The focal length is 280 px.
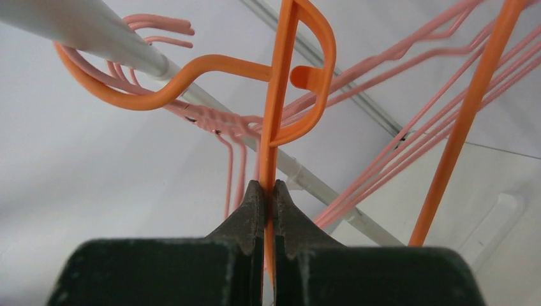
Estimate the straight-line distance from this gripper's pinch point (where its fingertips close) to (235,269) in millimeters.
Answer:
113

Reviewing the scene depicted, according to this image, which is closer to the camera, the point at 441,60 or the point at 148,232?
the point at 441,60

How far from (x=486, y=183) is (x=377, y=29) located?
346 millimetres

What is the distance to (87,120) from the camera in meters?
0.65

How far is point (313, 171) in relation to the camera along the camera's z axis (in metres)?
0.81

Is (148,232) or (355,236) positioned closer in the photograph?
(355,236)

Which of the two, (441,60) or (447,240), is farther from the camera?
(447,240)

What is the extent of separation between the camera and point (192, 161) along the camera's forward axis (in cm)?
72.7

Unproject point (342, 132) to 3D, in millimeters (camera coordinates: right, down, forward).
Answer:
(201, -60, 791)

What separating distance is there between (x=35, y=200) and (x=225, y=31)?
0.63 metres

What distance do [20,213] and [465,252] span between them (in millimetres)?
970

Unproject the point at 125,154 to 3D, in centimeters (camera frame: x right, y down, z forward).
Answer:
(-37.0, 0.4, 68.9)

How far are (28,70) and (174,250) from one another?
0.81 metres

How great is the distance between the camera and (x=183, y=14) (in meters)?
0.64

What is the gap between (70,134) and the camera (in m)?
0.65

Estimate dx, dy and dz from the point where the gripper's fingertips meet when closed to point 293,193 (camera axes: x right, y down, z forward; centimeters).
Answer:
(6.1, 10.2, 66.2)

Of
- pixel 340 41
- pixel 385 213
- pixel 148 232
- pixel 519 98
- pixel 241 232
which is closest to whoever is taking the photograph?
pixel 241 232

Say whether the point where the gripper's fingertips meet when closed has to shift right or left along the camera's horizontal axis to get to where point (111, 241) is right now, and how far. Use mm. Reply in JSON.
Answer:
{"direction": "left", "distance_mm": 18}

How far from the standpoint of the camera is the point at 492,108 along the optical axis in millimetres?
424

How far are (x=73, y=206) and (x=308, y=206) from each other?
2.079 ft

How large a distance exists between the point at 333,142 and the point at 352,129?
0.07m

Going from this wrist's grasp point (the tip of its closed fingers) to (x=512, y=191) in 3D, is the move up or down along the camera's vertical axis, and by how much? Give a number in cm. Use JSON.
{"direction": "down", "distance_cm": 4.7}

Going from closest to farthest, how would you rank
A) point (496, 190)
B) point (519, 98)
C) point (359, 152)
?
point (519, 98)
point (496, 190)
point (359, 152)

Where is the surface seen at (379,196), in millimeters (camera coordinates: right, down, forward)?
(274, 112, 708)

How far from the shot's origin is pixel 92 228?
71.9 centimetres

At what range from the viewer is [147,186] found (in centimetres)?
72.0

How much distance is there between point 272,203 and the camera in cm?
11.2
